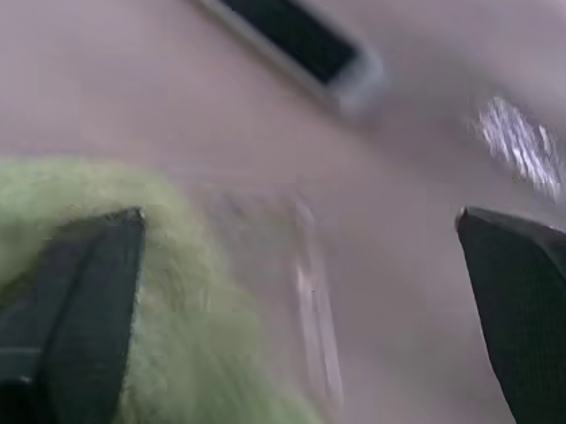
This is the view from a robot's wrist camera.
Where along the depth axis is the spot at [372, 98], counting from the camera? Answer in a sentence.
From the look of it, the spot at [372, 98] is 264 mm from the camera.
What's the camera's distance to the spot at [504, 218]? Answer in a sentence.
Seen from the camera, the spot at [504, 218] lies at a depth of 96 mm.
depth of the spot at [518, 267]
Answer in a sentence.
In this image, the depth of the spot at [518, 267] is roughly 84 mm.
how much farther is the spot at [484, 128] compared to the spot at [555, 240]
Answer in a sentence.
The depth of the spot at [484, 128] exceeds that of the spot at [555, 240] by 211 mm.
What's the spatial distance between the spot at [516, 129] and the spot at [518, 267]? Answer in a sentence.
The distance separating the spot at [516, 129] and the spot at [518, 267] is roughly 244 mm.
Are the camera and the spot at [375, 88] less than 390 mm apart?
yes
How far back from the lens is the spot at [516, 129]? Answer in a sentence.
The spot at [516, 129] has a depth from the camera of 303 mm.
